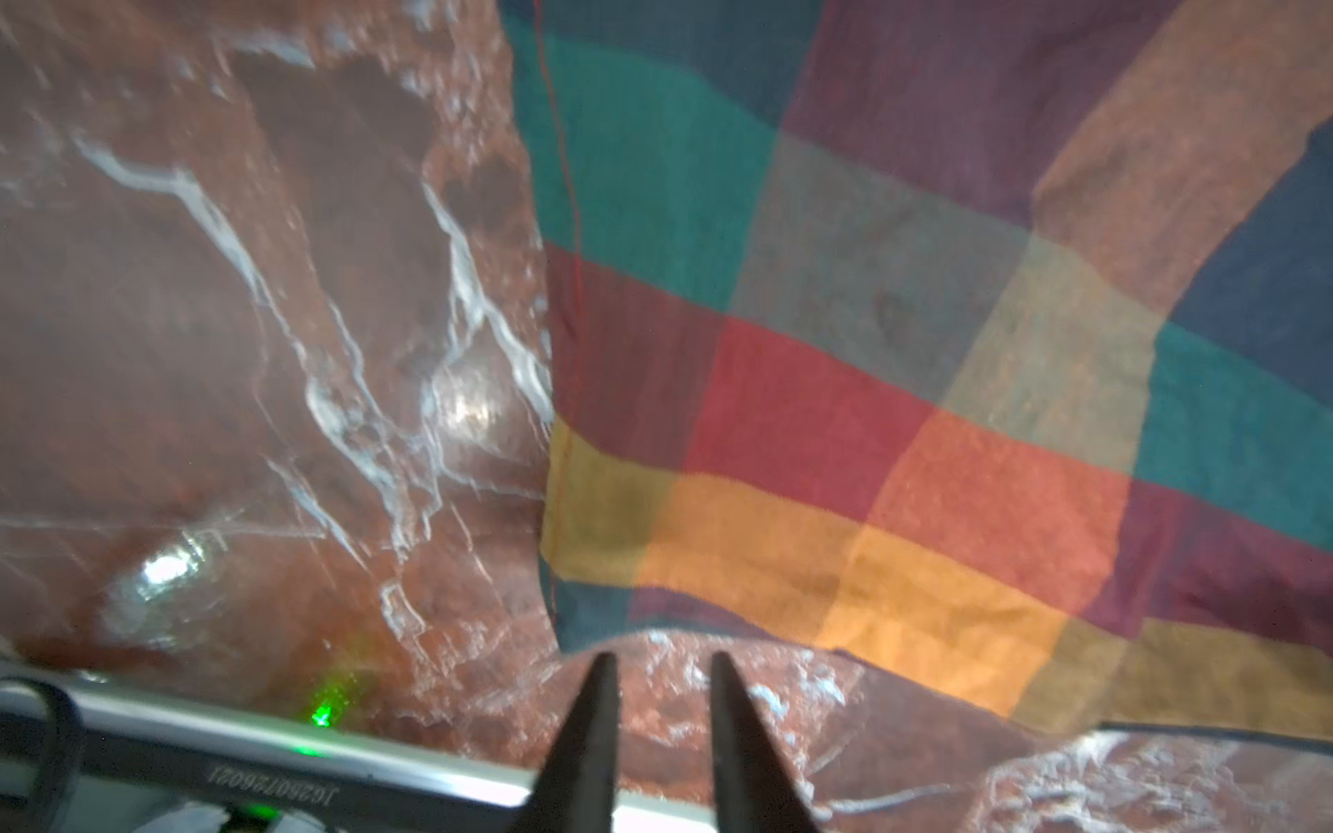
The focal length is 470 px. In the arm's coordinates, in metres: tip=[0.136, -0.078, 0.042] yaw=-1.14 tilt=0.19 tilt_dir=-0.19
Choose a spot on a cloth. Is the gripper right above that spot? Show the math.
Cloth: pixel (941, 247)
Spot straight below the gripper: (647, 589)
Error right in the image ≈ 0.066 m
Error up in the image ≈ 0.079 m
Image right, in the arm's axes = (cos(yaw), sin(yaw)) = (cos(-1.14), sin(-1.14)) = (0.418, -0.909)
Image up, in the arm's axes = (-sin(yaw), cos(yaw)) = (0.909, 0.418)
Move = error right * image right + error up * image up = 0.066 * (0.418, -0.909) + 0.079 * (0.909, 0.418) = (0.099, -0.027) m
Target = tip + move = (0.136, -0.078) + (0.099, -0.027) = (0.235, -0.105) m
Length of the move = sqrt(0.099^2 + (-0.027)^2) = 0.103 m
Lined up (within 0.02 m)? 0.103 >= 0.02, so no
